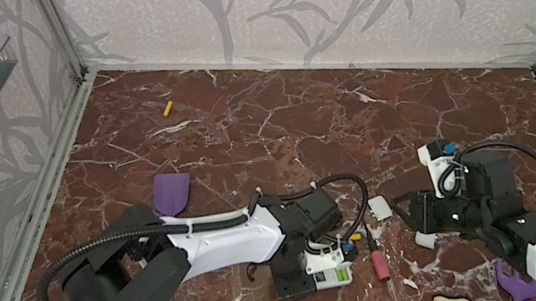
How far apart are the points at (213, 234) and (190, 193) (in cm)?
48.1
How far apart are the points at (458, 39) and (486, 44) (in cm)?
7.9
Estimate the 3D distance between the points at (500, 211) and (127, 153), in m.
0.777
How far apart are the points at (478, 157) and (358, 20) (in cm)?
57.8
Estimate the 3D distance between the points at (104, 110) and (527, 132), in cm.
99.7
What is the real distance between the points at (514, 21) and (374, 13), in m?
0.348
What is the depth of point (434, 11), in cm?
117.3
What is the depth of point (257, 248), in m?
0.614
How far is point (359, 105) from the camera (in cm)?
117.8
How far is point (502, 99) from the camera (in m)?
1.190
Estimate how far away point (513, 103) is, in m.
1.182
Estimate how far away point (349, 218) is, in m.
0.980
